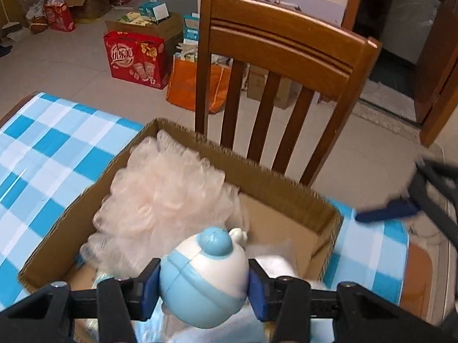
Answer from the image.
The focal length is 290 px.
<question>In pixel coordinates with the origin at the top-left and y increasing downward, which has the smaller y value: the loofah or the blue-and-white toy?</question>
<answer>the loofah</answer>
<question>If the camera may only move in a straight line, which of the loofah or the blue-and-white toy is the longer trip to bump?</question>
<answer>the loofah</answer>
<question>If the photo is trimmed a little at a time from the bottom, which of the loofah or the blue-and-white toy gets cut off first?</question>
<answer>the blue-and-white toy</answer>
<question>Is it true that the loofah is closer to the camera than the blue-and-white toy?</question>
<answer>no</answer>
